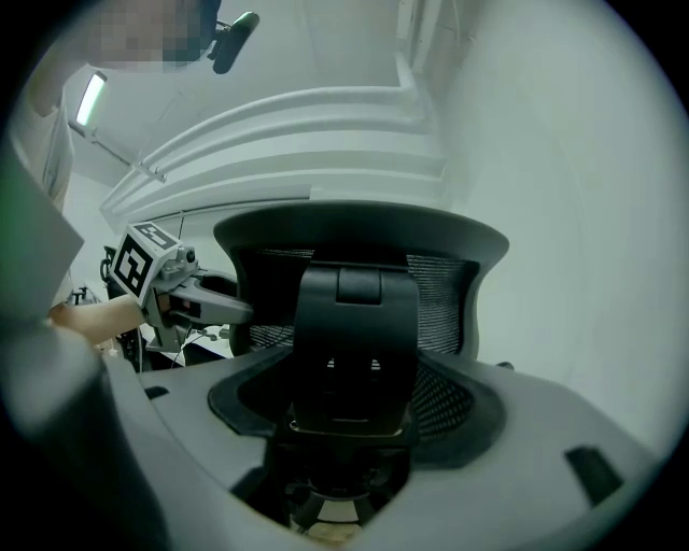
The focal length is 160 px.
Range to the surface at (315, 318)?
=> 9.0 cm, roughly.
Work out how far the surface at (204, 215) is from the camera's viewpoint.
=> The depth is 158.9 cm.
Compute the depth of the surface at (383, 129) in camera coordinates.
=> Roughly 80.3 cm from the viewpoint.
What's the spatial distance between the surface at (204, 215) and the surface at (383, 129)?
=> My estimate is 217.4 cm.
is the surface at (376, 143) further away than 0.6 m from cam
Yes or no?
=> yes
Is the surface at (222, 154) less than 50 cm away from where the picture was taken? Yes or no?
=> no
